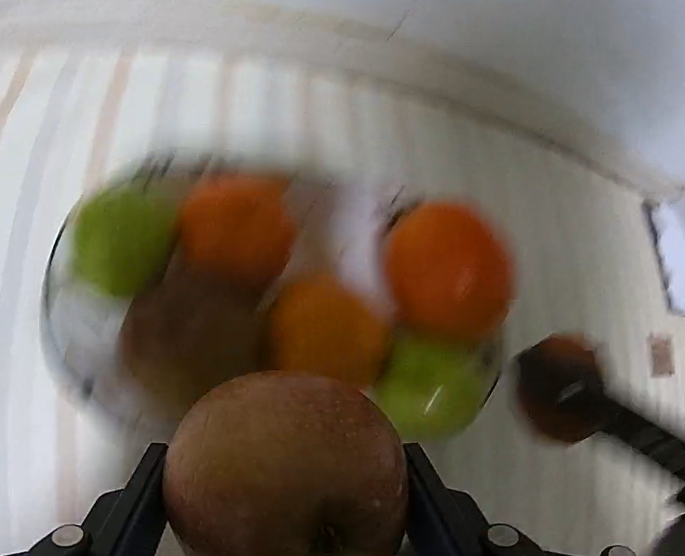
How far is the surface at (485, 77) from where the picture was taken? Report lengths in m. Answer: Somewhere near 0.365m.
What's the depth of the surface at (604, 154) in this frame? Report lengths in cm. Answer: Its depth is about 46.4cm.
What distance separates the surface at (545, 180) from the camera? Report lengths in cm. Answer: It's roughly 40.1cm from the lens.
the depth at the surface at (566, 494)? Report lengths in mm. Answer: Its depth is about 297mm.
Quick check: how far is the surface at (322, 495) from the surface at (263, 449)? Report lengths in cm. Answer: About 1.5cm, straight-line.
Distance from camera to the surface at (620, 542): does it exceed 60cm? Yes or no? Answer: No.
